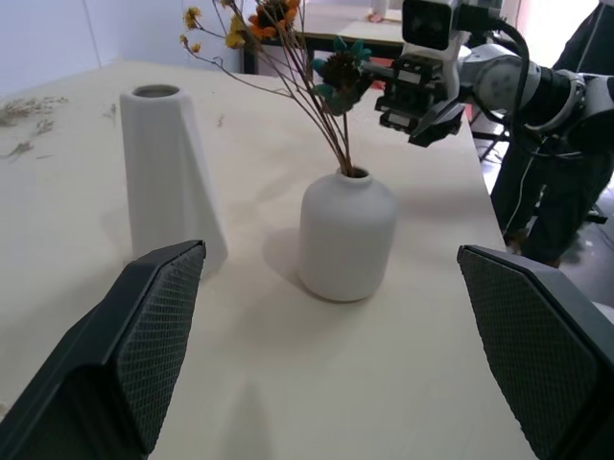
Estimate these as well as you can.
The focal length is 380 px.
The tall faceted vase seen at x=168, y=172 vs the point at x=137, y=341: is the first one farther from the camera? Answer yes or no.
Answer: Yes.
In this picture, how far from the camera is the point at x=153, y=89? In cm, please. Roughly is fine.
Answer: About 25cm.
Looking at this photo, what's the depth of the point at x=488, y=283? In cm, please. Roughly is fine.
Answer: About 9cm.
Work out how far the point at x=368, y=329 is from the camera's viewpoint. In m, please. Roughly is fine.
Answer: About 0.28m.
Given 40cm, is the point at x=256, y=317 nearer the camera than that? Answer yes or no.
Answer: Yes.
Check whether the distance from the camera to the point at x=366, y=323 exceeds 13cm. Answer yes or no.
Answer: Yes.
